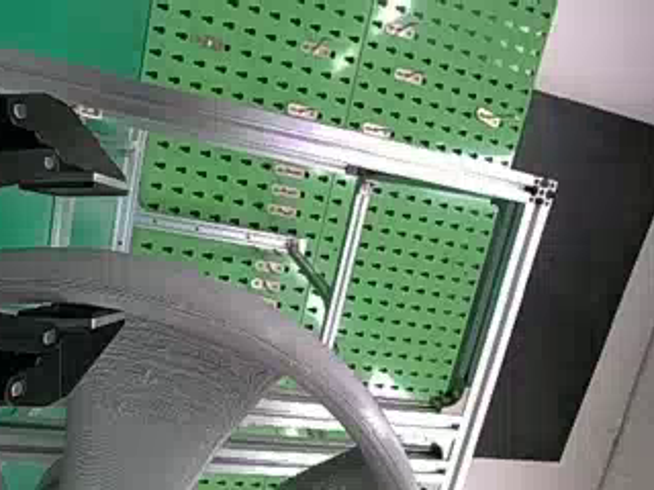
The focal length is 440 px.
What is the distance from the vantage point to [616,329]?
1642 millimetres

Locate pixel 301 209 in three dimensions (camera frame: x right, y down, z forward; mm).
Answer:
(-68, -92, 1137)

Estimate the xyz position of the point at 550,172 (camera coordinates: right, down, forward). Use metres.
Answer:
(0.688, -0.224, 1.394)

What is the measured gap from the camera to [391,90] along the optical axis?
113.9 cm

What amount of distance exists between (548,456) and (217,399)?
6.080ft

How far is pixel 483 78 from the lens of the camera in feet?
3.93

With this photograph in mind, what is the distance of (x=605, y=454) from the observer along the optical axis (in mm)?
1763

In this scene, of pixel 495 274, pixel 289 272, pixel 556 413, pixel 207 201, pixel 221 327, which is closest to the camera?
pixel 221 327

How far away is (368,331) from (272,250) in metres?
0.37

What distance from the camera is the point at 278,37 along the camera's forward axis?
3.434 ft

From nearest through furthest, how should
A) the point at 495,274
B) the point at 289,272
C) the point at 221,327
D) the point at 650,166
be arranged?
the point at 221,327
the point at 495,274
the point at 289,272
the point at 650,166

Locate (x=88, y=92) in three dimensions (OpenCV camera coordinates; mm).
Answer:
(-137, -87, 245)

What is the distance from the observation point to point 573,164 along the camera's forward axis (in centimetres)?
140.9

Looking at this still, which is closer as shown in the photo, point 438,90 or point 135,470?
point 135,470

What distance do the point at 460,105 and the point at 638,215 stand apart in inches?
31.51

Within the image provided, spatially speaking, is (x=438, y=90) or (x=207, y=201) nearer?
(x=207, y=201)

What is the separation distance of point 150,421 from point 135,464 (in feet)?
0.07

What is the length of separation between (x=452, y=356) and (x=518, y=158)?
0.63 metres

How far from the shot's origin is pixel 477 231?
1277mm

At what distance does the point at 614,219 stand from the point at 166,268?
1.67m

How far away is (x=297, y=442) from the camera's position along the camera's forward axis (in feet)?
1.11

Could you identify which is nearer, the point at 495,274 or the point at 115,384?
the point at 115,384

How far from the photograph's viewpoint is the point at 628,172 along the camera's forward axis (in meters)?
1.47
